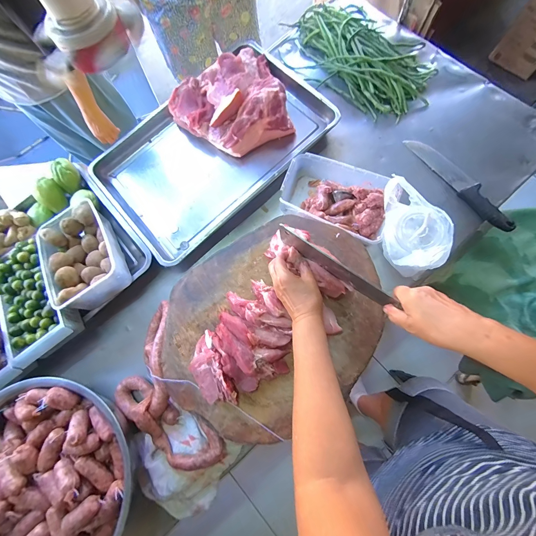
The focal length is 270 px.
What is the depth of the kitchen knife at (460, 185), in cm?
66.0
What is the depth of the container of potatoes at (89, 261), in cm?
63.6
